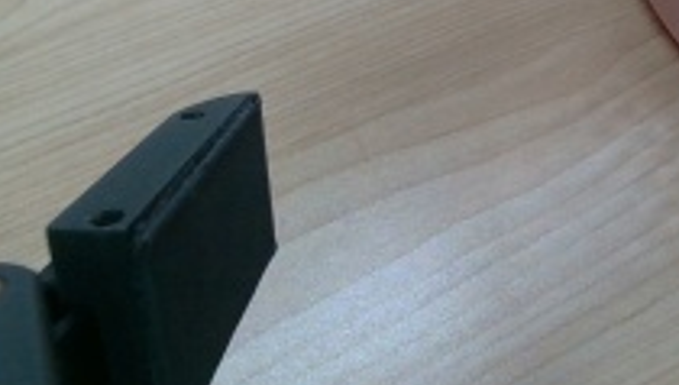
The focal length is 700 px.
The point at 124,37 — depth? No need to be exact. Don't use digits.
nine inches

Quick one: depth of the point at 392,334? No need to be exact. Don't use digits.
seven inches

is the point at 208,127 behind the point at 580,30 depth-wise
no

Estimate the camera's range to the point at 518,176. No need to be exact. Don't use digits.
eight inches

What's the z-distance of the point at 137,338 from the camera? No need to be exact. Don't use digits.
three inches

